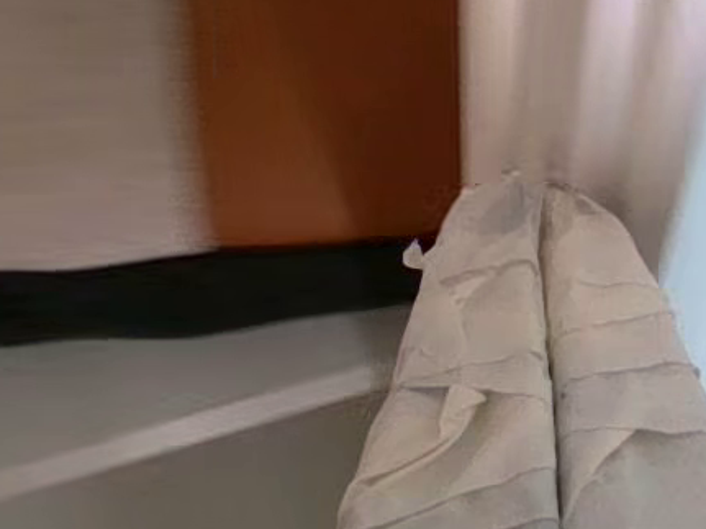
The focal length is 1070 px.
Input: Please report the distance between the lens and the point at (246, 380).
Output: 371 millimetres
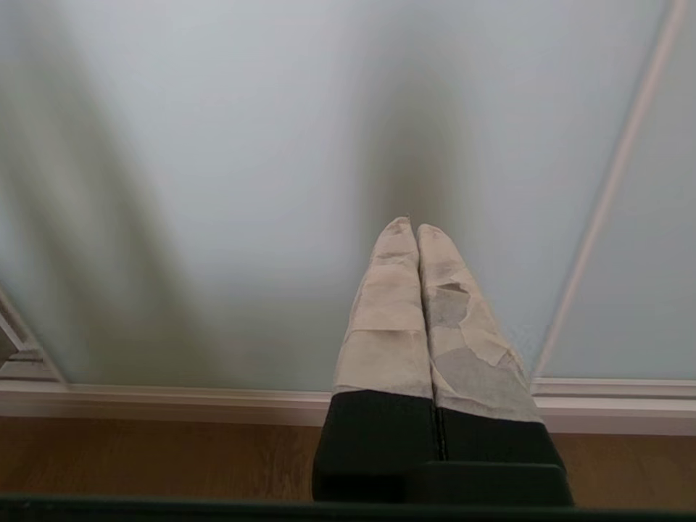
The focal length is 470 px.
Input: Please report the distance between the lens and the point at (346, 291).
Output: 637 millimetres
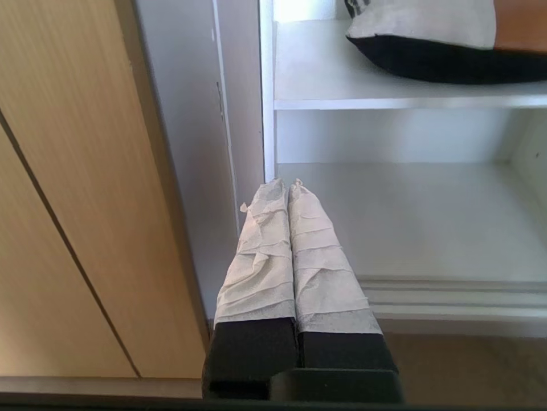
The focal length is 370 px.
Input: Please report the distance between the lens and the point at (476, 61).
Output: 601 millimetres
